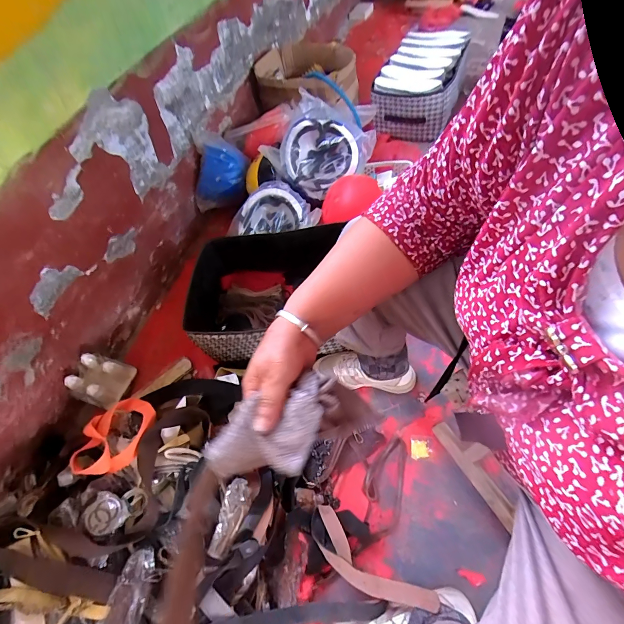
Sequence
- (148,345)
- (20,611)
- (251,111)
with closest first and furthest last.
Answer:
(20,611)
(148,345)
(251,111)

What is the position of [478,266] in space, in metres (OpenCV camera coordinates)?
(0.147, -0.040, 0.292)

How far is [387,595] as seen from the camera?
1.760 feet

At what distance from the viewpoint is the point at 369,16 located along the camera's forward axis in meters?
2.058

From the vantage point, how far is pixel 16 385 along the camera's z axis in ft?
2.423

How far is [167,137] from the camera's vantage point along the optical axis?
1.023m

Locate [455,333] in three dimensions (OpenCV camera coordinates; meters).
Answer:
(0.193, 0.029, 0.445)

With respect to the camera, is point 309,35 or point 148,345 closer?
point 148,345

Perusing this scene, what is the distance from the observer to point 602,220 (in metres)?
0.171

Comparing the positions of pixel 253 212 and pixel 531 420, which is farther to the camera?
pixel 253 212

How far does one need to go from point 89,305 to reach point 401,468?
901mm

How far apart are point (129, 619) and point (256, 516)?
0.818ft

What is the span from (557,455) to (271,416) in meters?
0.222

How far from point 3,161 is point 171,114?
48.0cm

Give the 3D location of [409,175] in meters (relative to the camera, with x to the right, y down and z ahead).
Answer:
(0.105, -0.147, 0.357)

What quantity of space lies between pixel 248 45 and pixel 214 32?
0.183m

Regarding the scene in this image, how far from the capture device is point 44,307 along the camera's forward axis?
0.770 m

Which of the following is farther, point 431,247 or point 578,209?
point 431,247

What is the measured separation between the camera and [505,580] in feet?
1.069

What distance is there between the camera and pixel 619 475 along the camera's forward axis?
0.181 m

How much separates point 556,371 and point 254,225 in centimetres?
93.6

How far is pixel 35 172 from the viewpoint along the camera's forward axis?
705mm

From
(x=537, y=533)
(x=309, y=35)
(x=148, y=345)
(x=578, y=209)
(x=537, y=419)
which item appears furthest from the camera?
(x=309, y=35)
